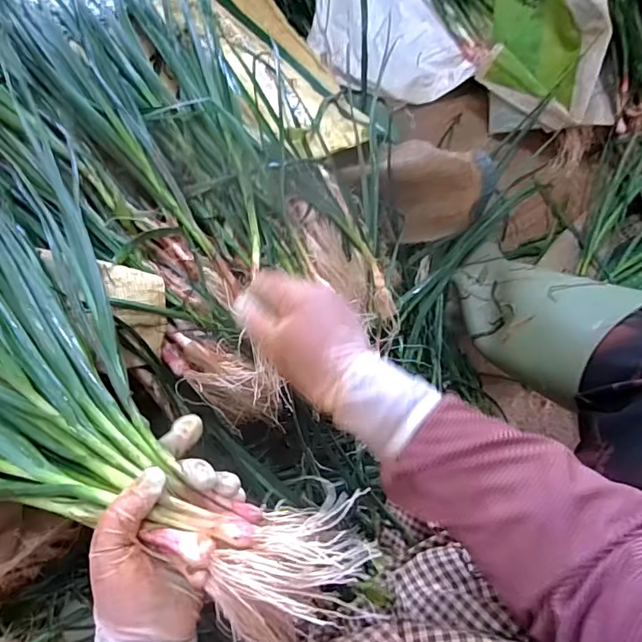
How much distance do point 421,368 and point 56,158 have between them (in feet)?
1.550

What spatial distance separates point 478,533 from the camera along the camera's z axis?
30.0 cm

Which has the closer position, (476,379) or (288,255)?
(288,255)

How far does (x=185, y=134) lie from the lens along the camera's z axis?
0.497 m

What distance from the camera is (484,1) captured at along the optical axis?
2.606 ft

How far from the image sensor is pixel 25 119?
42.4 cm

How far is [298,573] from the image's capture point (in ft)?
0.862

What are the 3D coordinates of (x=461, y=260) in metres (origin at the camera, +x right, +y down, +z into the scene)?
(0.177, -0.074, 0.669)

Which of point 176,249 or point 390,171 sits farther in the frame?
point 390,171

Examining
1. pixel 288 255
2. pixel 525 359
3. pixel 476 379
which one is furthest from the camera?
pixel 476 379

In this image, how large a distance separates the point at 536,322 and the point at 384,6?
1.952ft

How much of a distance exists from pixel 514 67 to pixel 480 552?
72.1cm

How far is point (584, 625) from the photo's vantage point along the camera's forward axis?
0.261 meters

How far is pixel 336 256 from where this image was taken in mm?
547

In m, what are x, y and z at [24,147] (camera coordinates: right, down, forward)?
(-0.268, -0.154, 0.430)

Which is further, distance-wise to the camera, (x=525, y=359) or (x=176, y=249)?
(x=525, y=359)

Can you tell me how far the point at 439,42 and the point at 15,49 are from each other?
629 millimetres

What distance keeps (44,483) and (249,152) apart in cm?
33.7

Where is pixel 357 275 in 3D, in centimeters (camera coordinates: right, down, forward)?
(3.8, -4.9, 57.8)

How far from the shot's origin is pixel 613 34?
2.359 ft

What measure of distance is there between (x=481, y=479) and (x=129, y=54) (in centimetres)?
52.6

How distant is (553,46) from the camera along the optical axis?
0.768m

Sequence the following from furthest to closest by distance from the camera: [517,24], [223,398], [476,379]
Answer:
[517,24] > [476,379] > [223,398]
